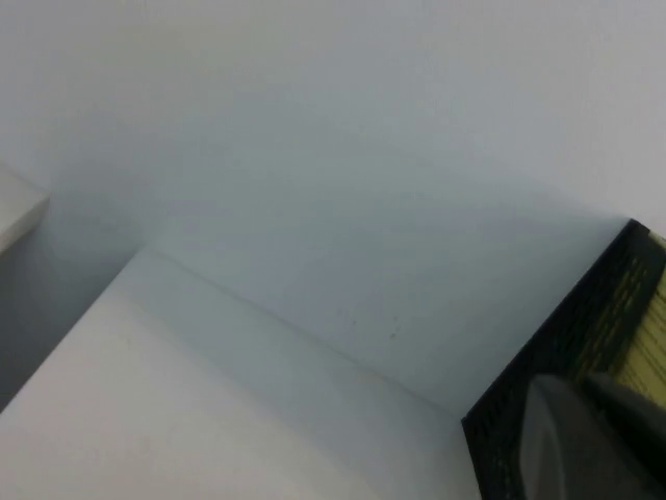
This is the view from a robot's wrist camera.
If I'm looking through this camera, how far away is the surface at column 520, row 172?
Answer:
582 mm
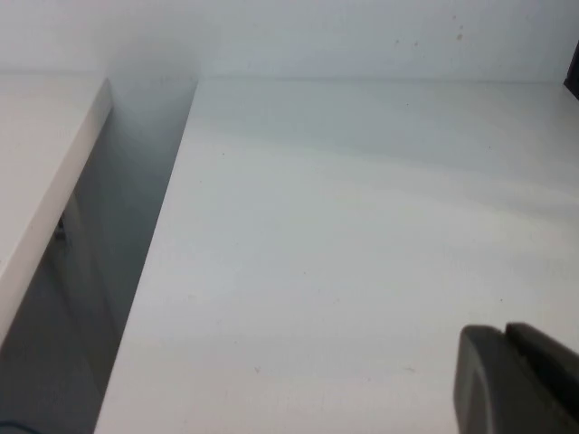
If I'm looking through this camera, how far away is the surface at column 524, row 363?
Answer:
92 mm
